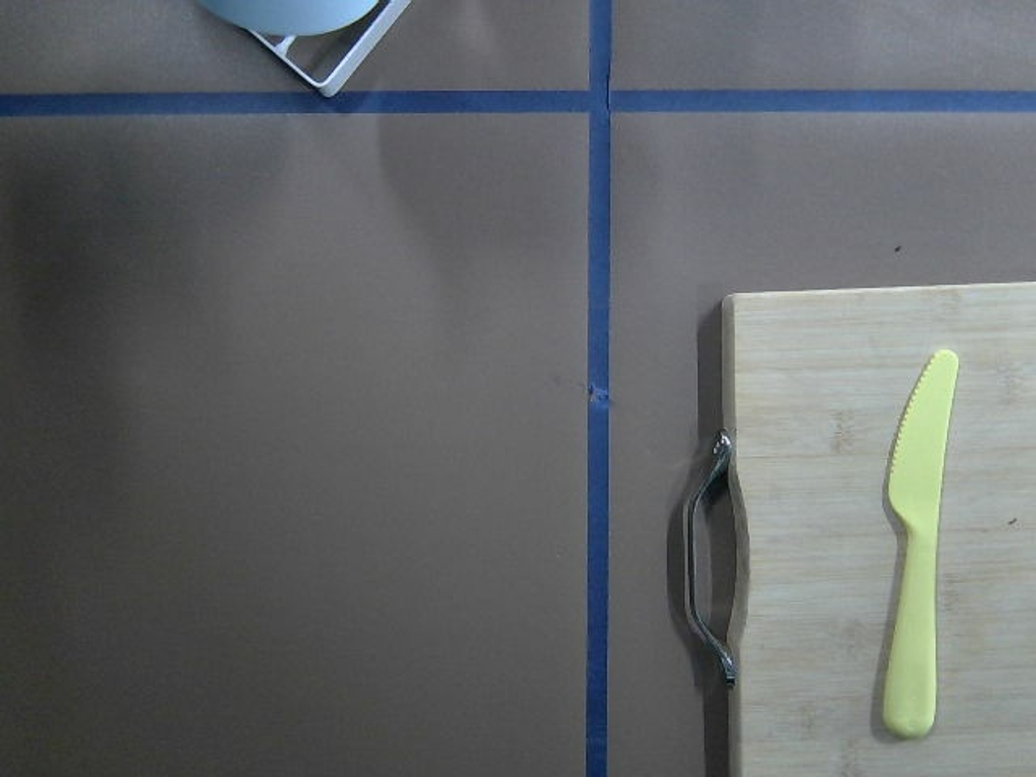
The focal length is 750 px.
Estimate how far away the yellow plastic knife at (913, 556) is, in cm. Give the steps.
True span ≈ 16.7 cm
Endpoints: (902, 735), (926, 367)
Apparent span = √((926 - 902)² + (735 - 367)²) = 369 px
Distance = focal length × true span / apparent span = 750 × 16.7 / 369 = 33.9 cm
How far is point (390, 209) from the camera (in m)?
0.346
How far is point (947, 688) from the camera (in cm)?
34.4
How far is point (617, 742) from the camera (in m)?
0.357
